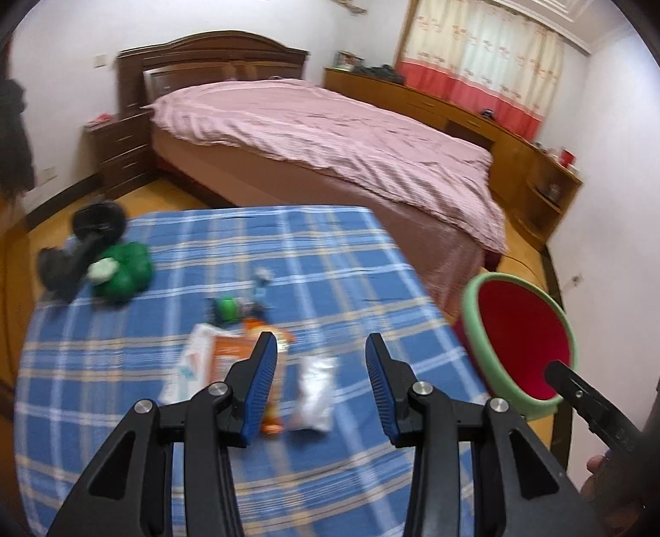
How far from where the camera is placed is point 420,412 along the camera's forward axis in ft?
0.23

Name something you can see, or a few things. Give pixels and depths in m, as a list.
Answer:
- blue plaid tablecloth [328,267]: 0.348 m
- white paper [191,365]: 0.196 m
- white crumpled wrapper [315,393]: 0.195 m
- pink cover [328,135]: 0.966 m
- dark nightstand [119,156]: 1.104 m
- green bag [123,269]: 0.240 m

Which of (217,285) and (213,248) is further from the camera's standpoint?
(213,248)

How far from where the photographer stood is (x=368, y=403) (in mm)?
223

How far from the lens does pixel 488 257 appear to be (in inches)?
29.66

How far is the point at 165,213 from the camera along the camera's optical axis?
1.194 ft

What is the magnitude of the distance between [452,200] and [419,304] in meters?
0.54

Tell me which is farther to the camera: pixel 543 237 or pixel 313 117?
pixel 543 237

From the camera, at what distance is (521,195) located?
80.15 inches

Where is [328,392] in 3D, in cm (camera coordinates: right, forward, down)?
(-0.1, 20.2, 10.3)

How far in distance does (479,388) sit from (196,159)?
1400 mm

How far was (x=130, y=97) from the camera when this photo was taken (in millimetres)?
1133

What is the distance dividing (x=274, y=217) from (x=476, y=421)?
1.284 ft

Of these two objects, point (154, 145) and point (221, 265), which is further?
point (154, 145)

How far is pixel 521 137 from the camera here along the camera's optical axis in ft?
6.92

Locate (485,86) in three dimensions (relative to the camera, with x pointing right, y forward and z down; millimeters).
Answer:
(1838, 2116, -2129)

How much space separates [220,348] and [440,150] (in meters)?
1.45

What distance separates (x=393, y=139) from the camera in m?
1.18
